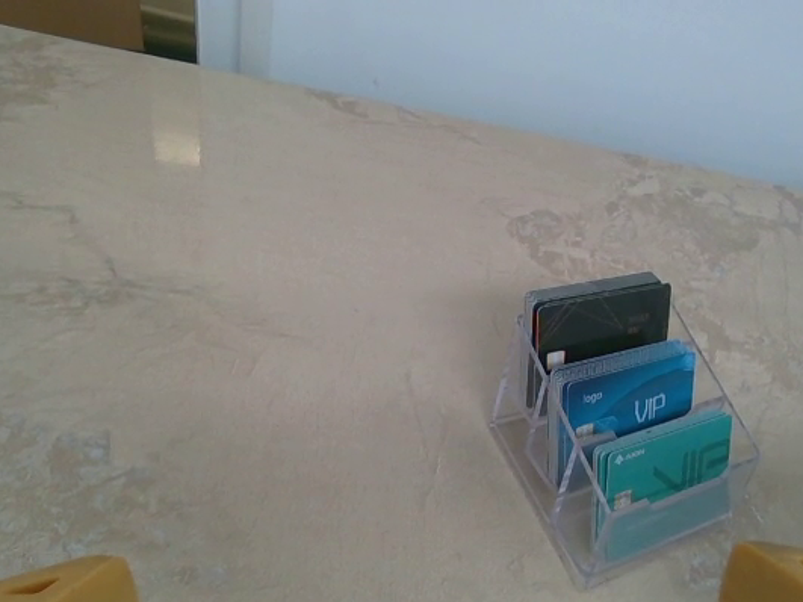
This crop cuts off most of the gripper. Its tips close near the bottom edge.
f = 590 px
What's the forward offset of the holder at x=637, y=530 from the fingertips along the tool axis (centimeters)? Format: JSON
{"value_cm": 14.1}
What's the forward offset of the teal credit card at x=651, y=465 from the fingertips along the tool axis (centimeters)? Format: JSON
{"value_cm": 15.9}
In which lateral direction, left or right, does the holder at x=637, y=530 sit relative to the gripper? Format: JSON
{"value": "right"}
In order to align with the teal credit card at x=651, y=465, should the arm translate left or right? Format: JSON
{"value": "right"}
